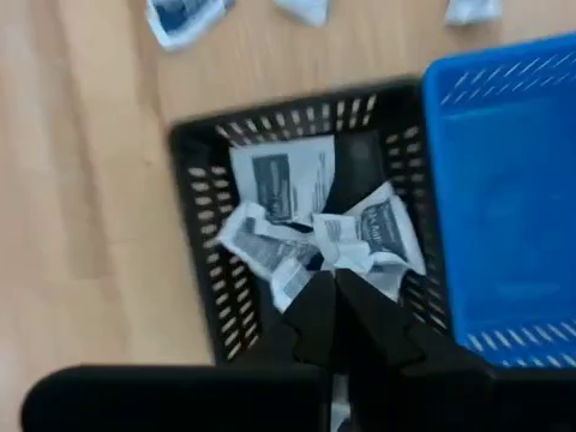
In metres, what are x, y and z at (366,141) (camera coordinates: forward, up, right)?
(0.209, 0.041, 0.043)

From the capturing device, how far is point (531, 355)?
18.9 centimetres

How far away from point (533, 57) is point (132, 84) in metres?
0.198

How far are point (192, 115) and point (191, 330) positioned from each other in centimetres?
12.6

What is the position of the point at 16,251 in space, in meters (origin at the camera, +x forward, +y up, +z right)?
(0.236, -0.022, -0.166)

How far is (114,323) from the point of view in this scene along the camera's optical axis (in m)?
0.235

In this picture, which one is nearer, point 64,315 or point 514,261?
point 514,261

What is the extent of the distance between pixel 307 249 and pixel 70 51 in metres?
0.176

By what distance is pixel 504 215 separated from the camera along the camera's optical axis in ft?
0.683

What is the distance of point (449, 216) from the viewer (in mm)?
159

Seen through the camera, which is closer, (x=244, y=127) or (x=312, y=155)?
(x=244, y=127)

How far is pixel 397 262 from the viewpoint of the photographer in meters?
0.189

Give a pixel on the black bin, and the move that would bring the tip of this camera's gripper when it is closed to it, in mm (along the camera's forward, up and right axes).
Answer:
(196, 240), offset (67, 8, -53)

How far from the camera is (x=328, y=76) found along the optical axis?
0.689ft

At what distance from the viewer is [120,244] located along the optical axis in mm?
230

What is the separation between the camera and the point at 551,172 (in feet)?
0.668

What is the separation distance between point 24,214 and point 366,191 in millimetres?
204
